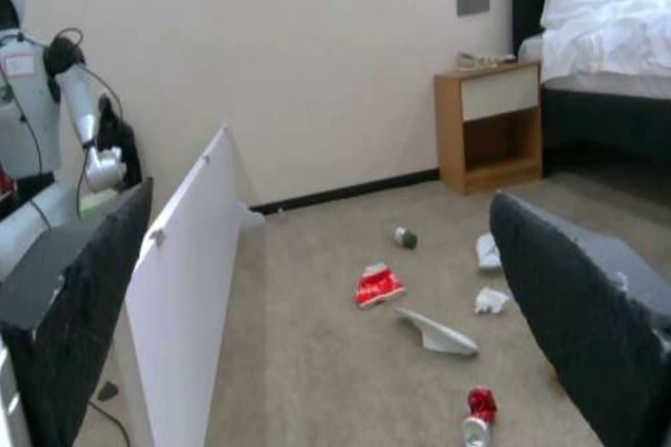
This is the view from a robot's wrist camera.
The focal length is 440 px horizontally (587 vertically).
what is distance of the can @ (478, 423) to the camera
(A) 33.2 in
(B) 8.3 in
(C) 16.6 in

A

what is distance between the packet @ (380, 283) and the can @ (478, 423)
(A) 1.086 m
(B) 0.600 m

B

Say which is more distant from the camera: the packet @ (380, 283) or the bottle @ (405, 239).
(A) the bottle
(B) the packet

A

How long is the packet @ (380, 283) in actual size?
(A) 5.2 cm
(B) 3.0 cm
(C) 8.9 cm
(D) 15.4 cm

D

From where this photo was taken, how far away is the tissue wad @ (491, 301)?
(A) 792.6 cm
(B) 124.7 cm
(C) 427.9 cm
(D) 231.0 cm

B

